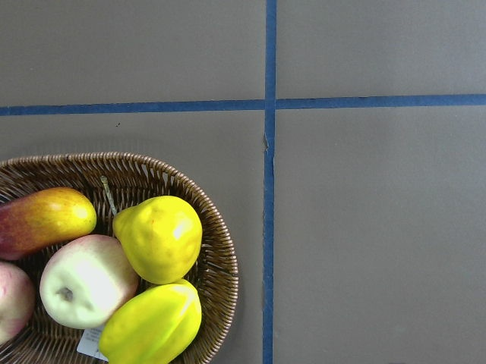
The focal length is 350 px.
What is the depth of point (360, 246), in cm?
34.0
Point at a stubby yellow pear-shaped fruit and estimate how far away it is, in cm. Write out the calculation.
Position in the image: (159, 230)
Edge pixels: (145, 200), (180, 278)
Size in pixels = √((180 − 145)² + (278 − 200)²) = 85 px
True size ≈ 7.3 cm
Distance = focal length × true size / size in pixels = 350 × 7.3 / 85 = 30.1 cm
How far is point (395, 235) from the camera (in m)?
0.335
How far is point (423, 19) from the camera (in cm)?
32.5
